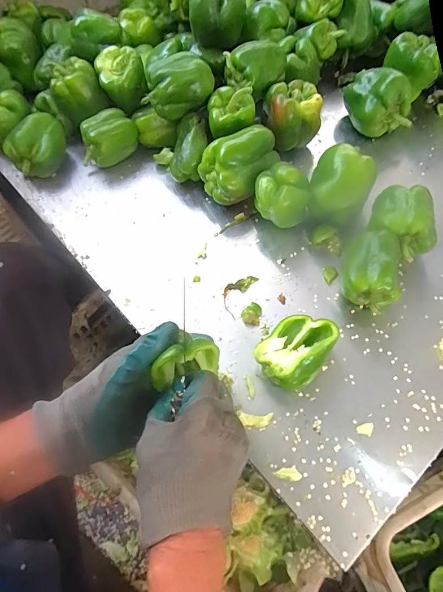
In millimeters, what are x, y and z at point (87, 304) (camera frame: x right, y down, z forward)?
(-226, 14, 607)

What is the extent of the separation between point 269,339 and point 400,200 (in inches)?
10.32

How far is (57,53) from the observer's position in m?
0.683

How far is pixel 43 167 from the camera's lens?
0.617 m

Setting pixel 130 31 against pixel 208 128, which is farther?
pixel 130 31

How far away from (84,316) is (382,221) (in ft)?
1.620

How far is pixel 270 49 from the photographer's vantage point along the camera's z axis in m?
0.584

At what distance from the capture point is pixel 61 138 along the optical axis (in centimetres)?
60.7

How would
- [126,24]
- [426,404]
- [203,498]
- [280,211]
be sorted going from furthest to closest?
1. [126,24]
2. [280,211]
3. [426,404]
4. [203,498]

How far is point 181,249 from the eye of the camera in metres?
0.548

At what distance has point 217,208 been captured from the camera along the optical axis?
0.601m

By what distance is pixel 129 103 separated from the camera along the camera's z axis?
0.629 metres

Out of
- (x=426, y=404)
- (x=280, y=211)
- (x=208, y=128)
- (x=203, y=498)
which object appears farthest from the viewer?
(x=208, y=128)

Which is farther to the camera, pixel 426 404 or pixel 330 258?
pixel 330 258

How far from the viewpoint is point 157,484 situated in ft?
0.935

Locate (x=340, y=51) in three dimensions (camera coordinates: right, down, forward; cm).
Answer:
(24.3, -49.7, 73.0)

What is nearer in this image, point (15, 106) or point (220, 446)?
point (220, 446)

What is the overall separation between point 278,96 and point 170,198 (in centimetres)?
23.8

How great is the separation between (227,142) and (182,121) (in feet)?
0.396

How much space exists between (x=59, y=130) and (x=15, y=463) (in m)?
0.527

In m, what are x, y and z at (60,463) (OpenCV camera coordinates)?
(-0.148, 0.155, 0.331)

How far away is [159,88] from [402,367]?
53.8 centimetres

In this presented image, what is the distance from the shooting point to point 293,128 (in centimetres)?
58.4
